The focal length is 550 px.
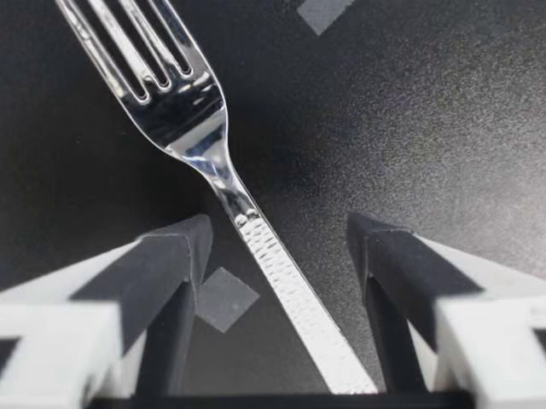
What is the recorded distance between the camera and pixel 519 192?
0.630 feet

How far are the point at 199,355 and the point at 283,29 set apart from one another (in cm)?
11.1

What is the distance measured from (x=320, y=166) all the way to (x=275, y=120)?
0.84 inches

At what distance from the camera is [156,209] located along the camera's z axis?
167 mm

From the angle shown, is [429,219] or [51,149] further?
[429,219]

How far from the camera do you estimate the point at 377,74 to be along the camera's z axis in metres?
0.164

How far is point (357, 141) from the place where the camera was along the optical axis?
6.73 inches

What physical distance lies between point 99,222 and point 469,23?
0.419 feet

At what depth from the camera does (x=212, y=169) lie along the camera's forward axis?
162mm

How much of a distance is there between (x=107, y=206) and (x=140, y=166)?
1.6cm

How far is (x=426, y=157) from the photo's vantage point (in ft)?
0.587

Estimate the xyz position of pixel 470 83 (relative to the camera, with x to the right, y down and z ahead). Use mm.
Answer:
(57, -38, 172)

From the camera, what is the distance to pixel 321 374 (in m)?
0.202

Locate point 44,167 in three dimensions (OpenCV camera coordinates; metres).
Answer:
(-0.070, -0.010, 0.155)

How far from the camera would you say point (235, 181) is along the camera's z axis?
16.6 cm

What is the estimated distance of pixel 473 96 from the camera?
174 mm

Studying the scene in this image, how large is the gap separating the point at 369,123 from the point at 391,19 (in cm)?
3.1

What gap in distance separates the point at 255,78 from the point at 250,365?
0.101 m

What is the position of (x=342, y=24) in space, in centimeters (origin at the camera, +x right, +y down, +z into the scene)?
(1.5, -5.1, 15.6)

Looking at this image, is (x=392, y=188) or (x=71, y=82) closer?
(x=71, y=82)
